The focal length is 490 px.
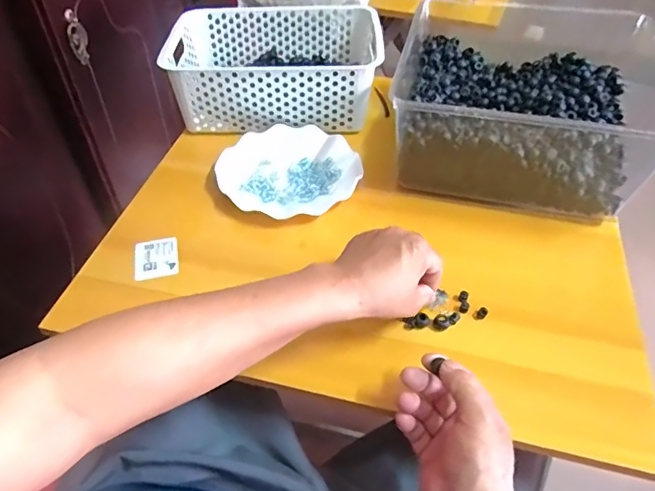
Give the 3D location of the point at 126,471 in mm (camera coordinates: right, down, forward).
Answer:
(-186, 208, 442)

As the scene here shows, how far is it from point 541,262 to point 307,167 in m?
0.315

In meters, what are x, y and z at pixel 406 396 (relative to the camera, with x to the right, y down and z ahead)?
(0.063, 0.123, 0.406)

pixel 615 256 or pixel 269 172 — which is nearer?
pixel 615 256

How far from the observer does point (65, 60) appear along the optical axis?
0.836 metres

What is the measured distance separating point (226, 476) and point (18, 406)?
0.234m

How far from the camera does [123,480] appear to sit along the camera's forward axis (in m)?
0.439

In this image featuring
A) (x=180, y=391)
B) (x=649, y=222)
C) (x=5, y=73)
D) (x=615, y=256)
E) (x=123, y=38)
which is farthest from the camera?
(x=649, y=222)

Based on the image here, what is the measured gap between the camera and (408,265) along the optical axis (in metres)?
0.444

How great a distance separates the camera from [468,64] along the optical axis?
0.736 m

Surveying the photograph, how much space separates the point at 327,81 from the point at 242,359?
43.0 cm

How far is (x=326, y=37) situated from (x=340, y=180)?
1.032 ft

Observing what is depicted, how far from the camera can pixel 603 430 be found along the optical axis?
44.7cm

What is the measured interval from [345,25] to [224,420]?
0.632 m

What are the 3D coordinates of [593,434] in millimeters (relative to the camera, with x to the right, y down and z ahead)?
(231, 165, 447)

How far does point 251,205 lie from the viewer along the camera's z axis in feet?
2.006

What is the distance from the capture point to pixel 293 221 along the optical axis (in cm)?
60.5

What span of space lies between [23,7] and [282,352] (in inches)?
28.43

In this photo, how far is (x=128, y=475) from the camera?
44.1 cm

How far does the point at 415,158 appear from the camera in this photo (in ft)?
1.975

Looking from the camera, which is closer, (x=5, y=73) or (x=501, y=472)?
(x=501, y=472)

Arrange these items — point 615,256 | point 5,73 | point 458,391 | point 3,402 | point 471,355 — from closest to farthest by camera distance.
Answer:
point 3,402
point 458,391
point 471,355
point 615,256
point 5,73

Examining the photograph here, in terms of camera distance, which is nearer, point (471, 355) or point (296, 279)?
point (296, 279)
